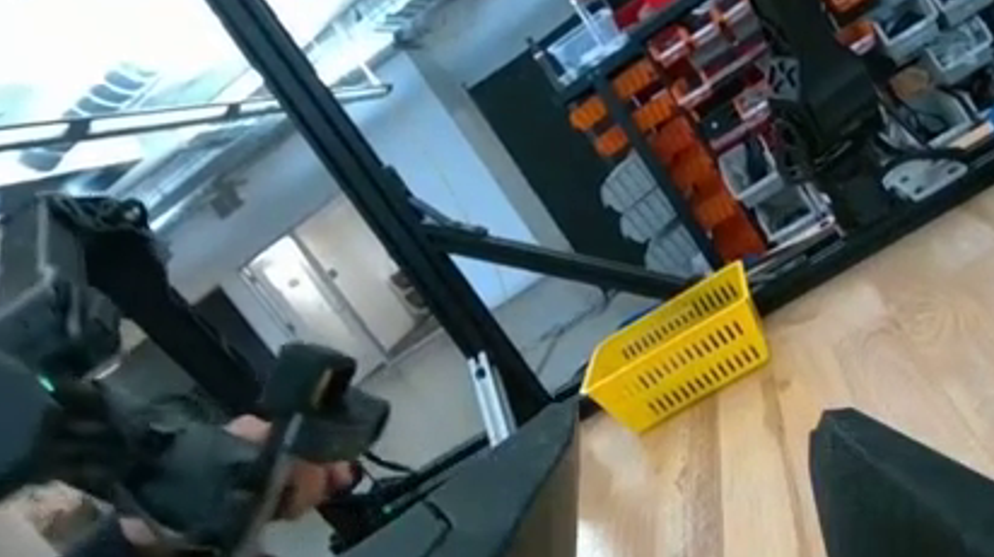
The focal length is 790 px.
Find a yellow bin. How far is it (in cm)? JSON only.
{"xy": [691, 346], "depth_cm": 60.3}
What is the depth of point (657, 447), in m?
0.591
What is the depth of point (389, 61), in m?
4.454
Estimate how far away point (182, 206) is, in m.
4.412
